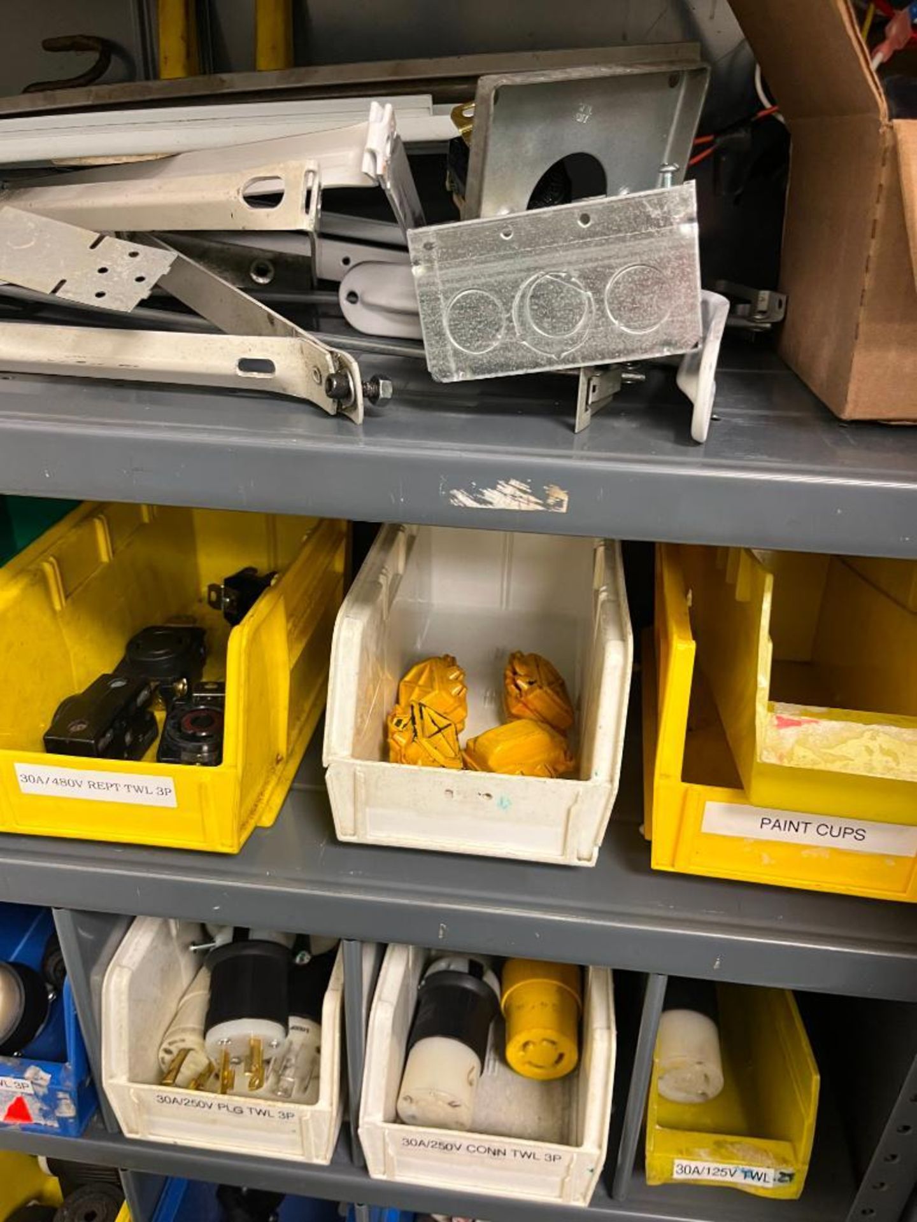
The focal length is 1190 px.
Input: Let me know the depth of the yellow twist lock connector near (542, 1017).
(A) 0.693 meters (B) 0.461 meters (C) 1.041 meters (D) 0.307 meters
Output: A
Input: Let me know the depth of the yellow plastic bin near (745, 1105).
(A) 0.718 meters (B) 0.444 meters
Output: A
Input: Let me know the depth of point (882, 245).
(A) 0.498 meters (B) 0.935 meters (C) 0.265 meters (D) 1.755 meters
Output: A
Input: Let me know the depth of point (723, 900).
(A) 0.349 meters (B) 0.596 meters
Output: B
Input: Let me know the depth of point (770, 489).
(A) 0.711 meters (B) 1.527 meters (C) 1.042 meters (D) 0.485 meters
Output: D
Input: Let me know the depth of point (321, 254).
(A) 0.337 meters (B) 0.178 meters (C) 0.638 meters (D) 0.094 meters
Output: C
